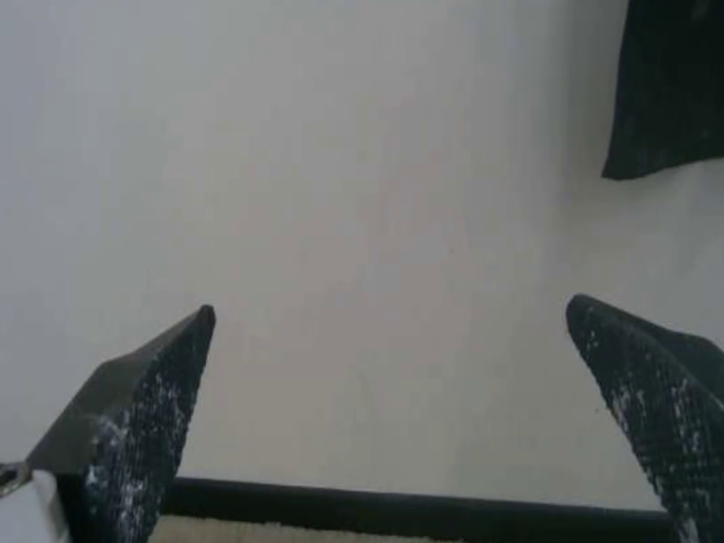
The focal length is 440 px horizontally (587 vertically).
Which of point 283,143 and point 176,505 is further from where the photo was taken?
point 176,505

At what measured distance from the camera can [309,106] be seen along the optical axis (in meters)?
0.46

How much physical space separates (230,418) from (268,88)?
0.34m

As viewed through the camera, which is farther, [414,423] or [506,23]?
[414,423]

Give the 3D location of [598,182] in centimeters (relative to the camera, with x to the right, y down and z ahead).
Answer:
(25.3, -7.2, 47.4)

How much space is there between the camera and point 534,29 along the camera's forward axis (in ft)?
1.39

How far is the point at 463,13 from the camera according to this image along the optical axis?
423 mm

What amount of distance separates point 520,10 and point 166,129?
1.244 ft

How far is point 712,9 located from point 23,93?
2.222 ft

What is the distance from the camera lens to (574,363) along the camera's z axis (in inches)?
21.24

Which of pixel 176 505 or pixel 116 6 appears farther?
pixel 176 505

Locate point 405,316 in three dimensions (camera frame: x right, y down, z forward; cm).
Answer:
(5.3, 4.2, 53.6)

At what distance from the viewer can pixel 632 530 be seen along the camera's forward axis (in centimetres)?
58.9

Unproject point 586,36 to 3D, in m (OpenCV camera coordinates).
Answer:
(0.215, -0.169, 0.423)

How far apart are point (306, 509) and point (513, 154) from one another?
1.509 feet

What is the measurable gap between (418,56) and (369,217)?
13.8 cm

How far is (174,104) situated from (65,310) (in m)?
0.27

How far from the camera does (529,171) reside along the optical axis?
470 mm

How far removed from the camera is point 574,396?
554 mm

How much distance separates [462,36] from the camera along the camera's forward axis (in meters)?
0.43

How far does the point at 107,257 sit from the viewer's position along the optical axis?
54.0 centimetres
